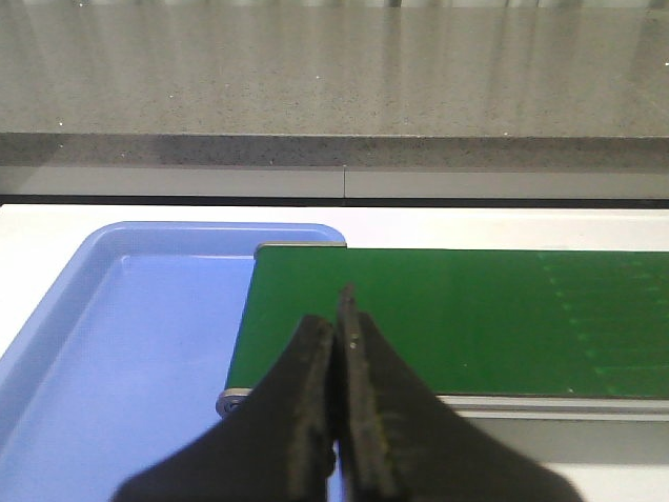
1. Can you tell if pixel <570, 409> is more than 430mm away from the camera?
nope
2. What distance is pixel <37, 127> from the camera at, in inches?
Close to 22.8in.
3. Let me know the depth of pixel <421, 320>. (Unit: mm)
About 374mm.
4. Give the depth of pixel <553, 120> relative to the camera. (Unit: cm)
The camera is 58.9cm from pixel <553, 120>.
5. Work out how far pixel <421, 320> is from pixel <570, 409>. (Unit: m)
Estimated: 0.108m.
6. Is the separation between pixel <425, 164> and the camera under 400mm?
nope
